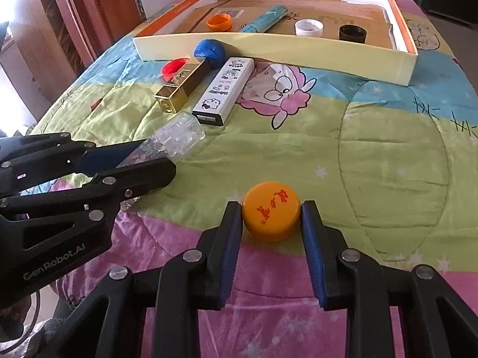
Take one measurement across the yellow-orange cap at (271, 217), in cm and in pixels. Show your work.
Actual size: about 3.0 cm
Edge pixels: (271, 181), (271, 241)
Apparent size = 241 - 181 = 60 px
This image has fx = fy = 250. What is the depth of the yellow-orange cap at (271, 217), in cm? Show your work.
Distance from the camera = focal length * actual size / apparent size = 250 * 3.0 / 60 = 12.5 cm
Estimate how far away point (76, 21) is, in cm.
29.7
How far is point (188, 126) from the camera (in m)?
0.157
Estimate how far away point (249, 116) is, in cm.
18.5
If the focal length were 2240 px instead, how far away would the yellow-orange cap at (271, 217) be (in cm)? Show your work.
Distance from the camera = focal length * actual size / apparent size = 2240 * 3.0 / 60 = 112.0 cm
